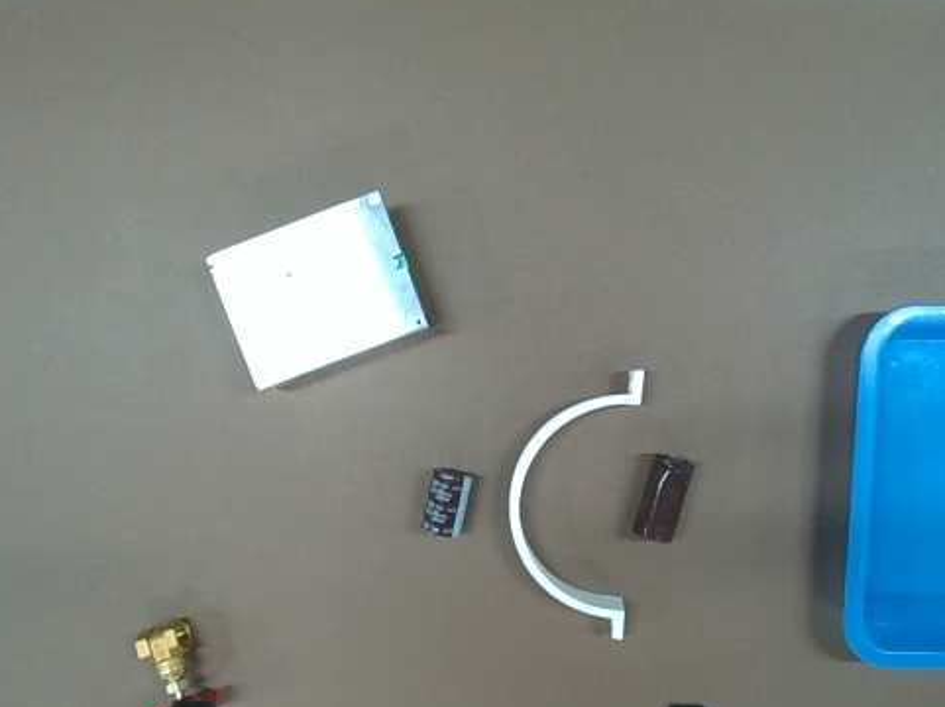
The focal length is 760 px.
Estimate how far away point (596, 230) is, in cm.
55.4
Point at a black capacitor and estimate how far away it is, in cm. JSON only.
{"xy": [446, 501], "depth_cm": 55.5}
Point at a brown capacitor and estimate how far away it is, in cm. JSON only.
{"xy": [663, 497], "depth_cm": 55.1}
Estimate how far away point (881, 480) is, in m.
0.57
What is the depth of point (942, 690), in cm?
59.0
